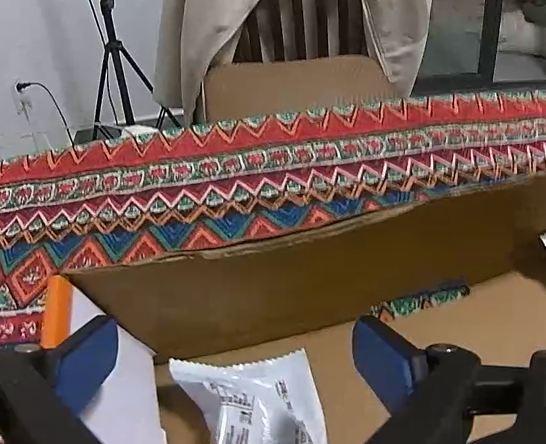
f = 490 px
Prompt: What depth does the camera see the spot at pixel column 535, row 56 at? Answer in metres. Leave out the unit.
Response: 2.174

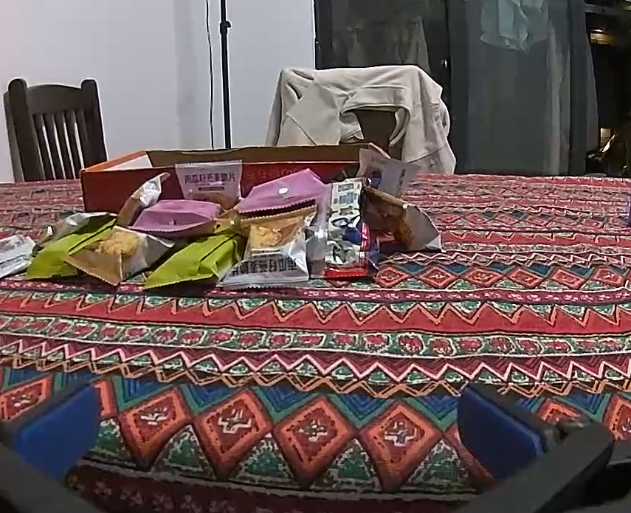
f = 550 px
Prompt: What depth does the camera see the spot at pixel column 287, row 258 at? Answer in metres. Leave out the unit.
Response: 0.380

